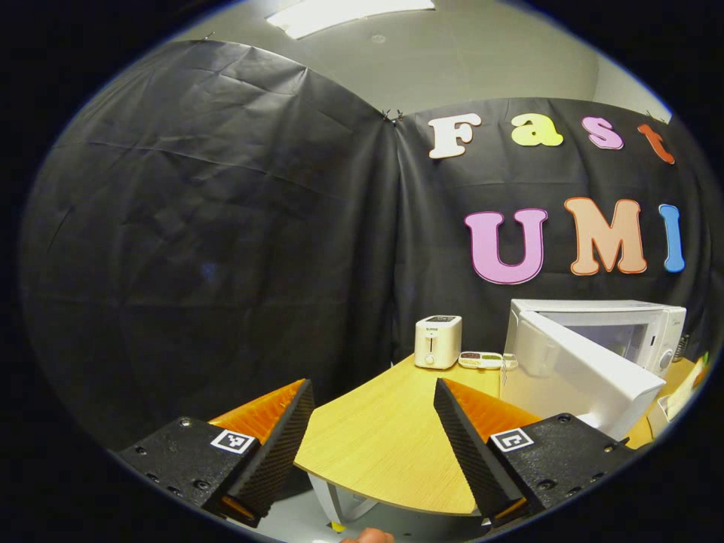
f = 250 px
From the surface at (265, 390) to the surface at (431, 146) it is 126.4cm.
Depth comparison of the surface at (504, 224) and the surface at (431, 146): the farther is the surface at (431, 146).
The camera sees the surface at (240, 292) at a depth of 49.7cm.
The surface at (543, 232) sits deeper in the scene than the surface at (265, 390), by 14.9cm.
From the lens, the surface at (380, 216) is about 94.1cm away.
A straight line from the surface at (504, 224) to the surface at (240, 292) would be 87.8cm long.
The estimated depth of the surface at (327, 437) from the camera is 31.7cm.
